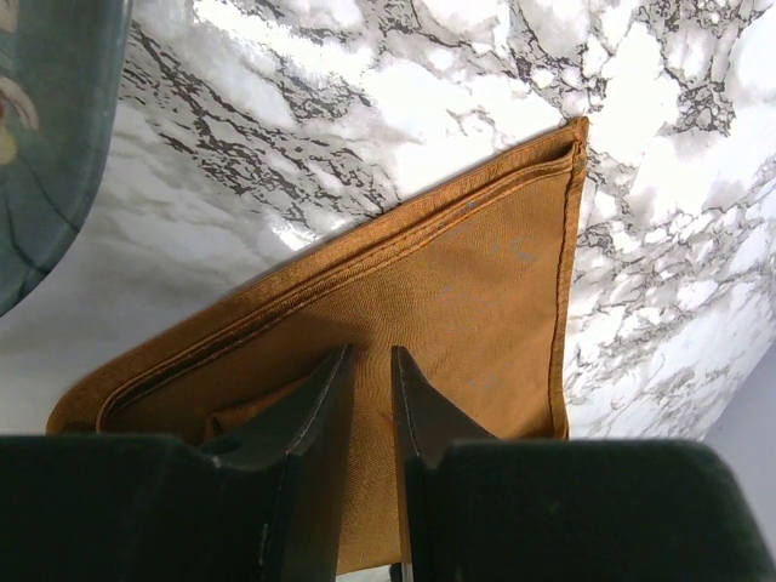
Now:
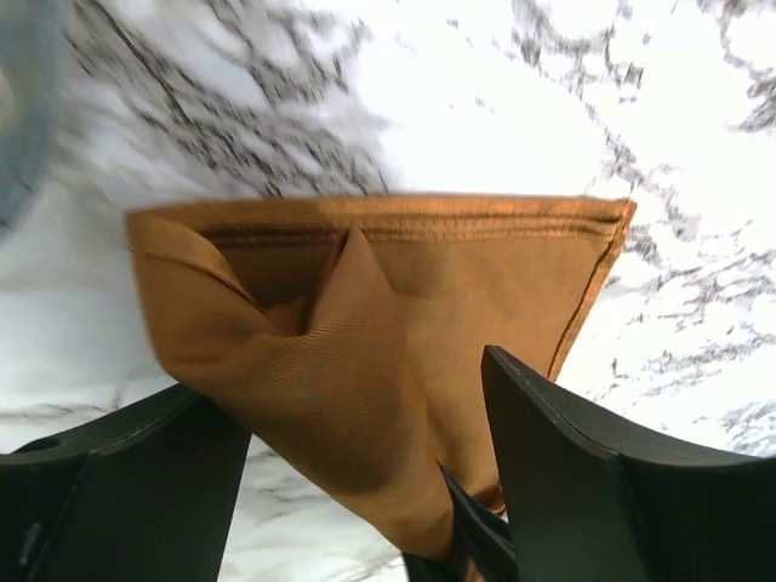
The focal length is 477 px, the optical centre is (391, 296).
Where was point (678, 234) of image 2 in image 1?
[628, 228]
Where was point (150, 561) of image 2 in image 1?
on the gripper
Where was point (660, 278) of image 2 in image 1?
[614, 269]
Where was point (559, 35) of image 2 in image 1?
[546, 51]
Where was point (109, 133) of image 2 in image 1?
[132, 161]
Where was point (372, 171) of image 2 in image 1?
[388, 186]
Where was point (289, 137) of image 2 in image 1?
[314, 158]
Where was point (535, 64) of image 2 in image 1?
[526, 78]
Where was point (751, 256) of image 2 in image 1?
[678, 243]
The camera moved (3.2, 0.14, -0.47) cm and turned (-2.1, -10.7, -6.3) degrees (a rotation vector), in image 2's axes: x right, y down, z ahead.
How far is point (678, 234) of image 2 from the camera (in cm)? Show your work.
In image 1: (628, 228)
Lens distortion: small
With the camera's turn undone = (628, 228) rotated by (2.1, 10.7, 6.3) degrees = (762, 236)
Shift in x = 762 - 678 = 84 px
Pixels from centre = 762 - 391 = 371 px
Depth = (focal length * move right - pixels from centre * move ahead) / shift = (477 * 3.2 - 371 * (-0.47)) / 84 = (1526.4 - (-174.37)) / 84 = 1700.77 / 84 = 20.2 cm
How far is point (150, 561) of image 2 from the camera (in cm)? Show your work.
In image 1: it moves with the camera, so can't triangulate
Estimated depth: about 8.2 cm
